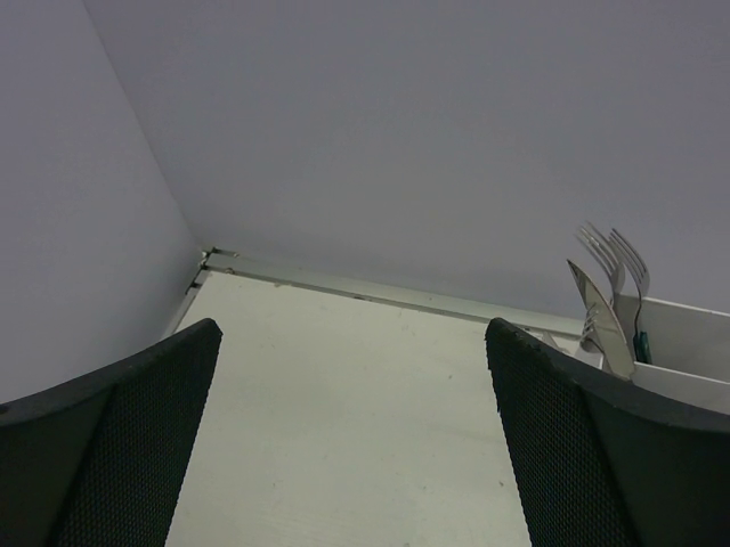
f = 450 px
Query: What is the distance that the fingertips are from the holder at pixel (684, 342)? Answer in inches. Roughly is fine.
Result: ~13 inches.
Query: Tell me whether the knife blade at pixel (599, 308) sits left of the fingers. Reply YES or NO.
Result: NO.
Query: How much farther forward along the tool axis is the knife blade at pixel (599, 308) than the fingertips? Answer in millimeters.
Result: ~116 millimeters.
